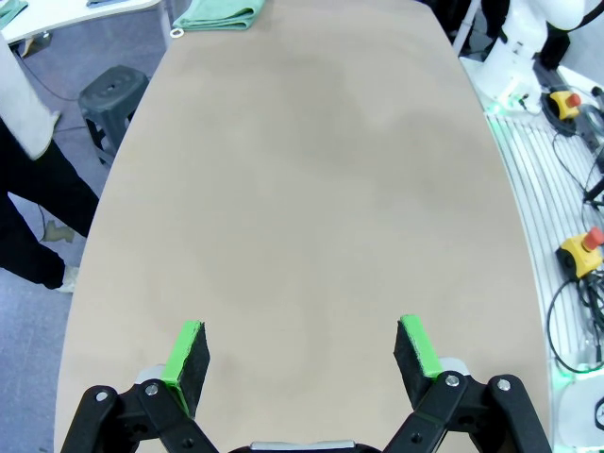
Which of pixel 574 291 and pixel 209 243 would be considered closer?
pixel 209 243

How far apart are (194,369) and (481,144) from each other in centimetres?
54.1

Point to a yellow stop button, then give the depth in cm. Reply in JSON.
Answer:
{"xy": [578, 252], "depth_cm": 50.8}

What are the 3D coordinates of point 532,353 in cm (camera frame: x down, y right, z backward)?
(15.2, 29.3, -34.2)

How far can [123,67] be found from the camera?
124.5cm

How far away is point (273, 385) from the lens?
323 mm

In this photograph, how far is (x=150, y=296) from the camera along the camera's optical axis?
35.6 cm

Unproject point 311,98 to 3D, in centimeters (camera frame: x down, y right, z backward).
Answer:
(-21.1, 1.9, -51.1)

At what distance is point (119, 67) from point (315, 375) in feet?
4.950

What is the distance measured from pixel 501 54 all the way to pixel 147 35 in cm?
241.1

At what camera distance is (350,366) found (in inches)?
13.20

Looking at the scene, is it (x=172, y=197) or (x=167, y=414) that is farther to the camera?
(x=172, y=197)

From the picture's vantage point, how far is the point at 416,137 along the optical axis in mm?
488

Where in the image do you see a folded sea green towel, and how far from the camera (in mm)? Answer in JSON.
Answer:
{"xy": [220, 14], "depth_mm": 610}

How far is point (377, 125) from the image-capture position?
49.2 centimetres

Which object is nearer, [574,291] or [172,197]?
[172,197]

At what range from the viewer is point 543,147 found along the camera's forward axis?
2.332ft

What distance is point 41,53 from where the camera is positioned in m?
2.039

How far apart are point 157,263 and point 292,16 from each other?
1.923 ft
